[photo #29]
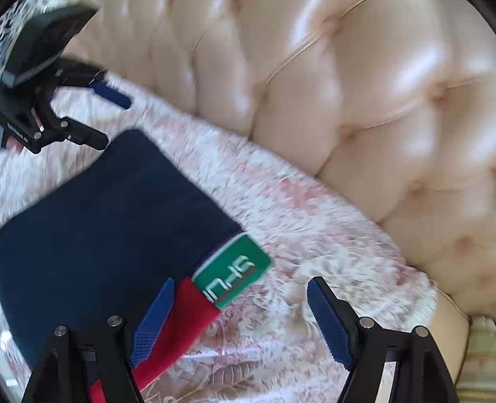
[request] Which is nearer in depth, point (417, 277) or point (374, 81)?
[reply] Point (374, 81) is closer to the camera.
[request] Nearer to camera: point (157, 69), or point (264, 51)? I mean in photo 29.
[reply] Point (264, 51) is the nearer one.
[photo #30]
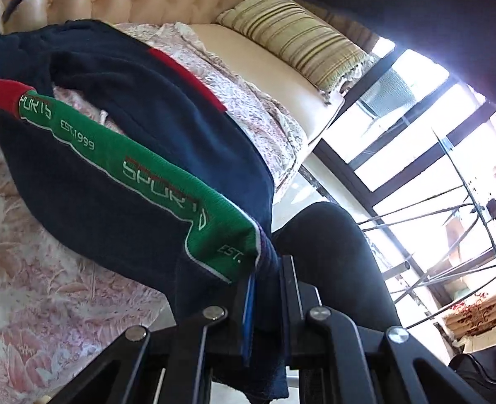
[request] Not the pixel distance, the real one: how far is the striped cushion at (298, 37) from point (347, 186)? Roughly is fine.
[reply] About 99cm.
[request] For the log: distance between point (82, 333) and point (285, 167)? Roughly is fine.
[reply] Close to 43cm.
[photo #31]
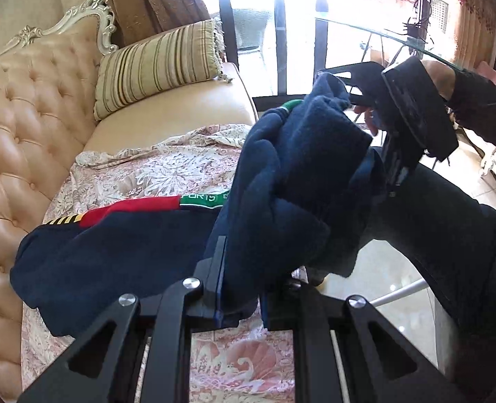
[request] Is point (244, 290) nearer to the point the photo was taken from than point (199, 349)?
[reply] Yes
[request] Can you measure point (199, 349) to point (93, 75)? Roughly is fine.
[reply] Estimated: 112cm.
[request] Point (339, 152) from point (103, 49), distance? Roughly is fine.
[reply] Close to 126cm.
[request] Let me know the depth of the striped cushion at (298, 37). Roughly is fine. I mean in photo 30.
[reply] Around 76cm.
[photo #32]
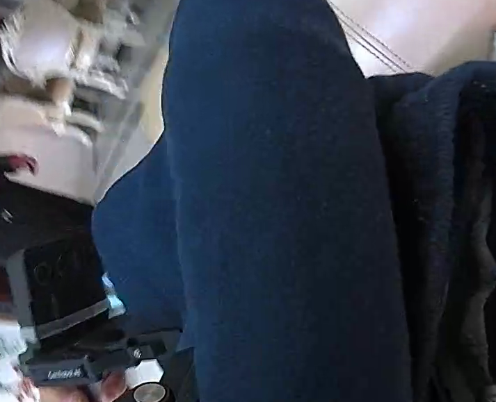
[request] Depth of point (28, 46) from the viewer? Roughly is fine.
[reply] About 256cm.
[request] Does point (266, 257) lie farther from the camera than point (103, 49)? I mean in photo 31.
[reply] No
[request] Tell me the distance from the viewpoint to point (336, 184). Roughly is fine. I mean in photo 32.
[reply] About 8cm from the camera.
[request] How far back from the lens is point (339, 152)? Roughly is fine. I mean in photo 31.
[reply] Close to 7cm.
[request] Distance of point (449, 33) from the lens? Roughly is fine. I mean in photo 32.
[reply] Maybe 32cm.
